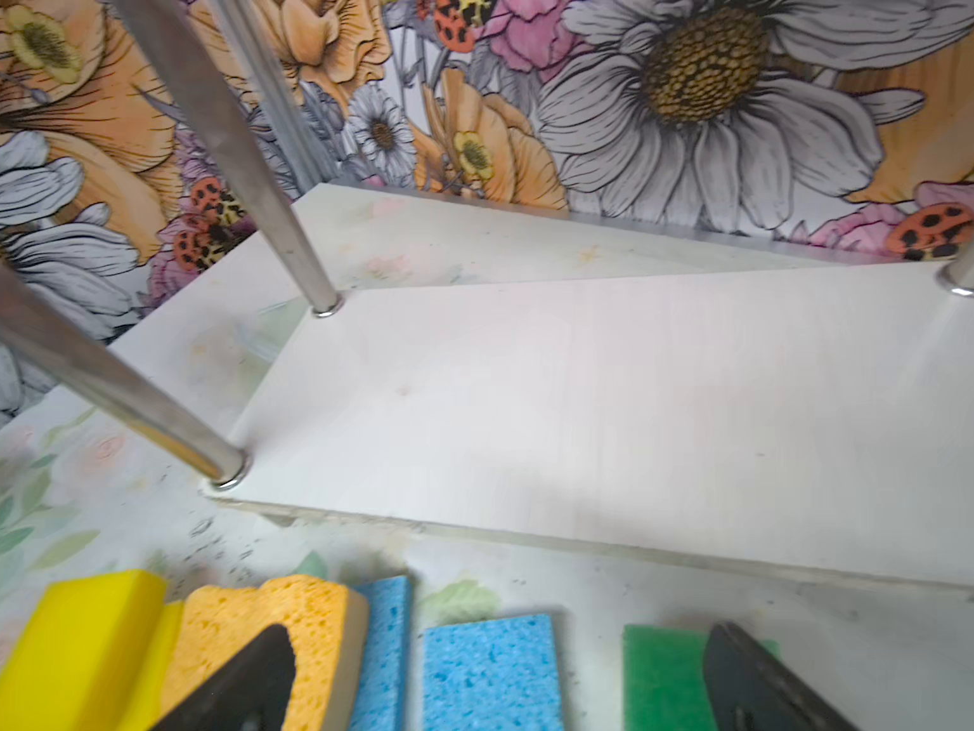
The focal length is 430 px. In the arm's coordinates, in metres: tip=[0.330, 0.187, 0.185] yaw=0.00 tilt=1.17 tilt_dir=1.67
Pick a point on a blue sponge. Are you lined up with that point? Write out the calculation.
Blue sponge: at (489, 685)
Going straight down, the gripper lands at: (565, 722)
Offset right in the picture ≈ -0.039 m
Offset up in the picture ≈ 0.016 m
Picture right, in the arm's axes = (cos(yaw), sin(yaw)) = (cos(0.00), sin(0.00)) = (1.000, 0.000)
Picture up, in the arm's axes = (-sin(yaw), cos(yaw)) = (0.000, 1.000)
Move = offset right × picture right + offset up × picture up = -0.039 × (1.000, 0.000) + 0.016 × (0.000, 1.000) = (-0.039, 0.016) m
Goal = tip + move = (0.330, 0.187) + (-0.039, 0.016) = (0.291, 0.203) m
Distance to move = √((-0.039)² + 0.016²) = 0.042 m
Lined up (within 0.02 m)? 0.042 ≥ 0.02, so no
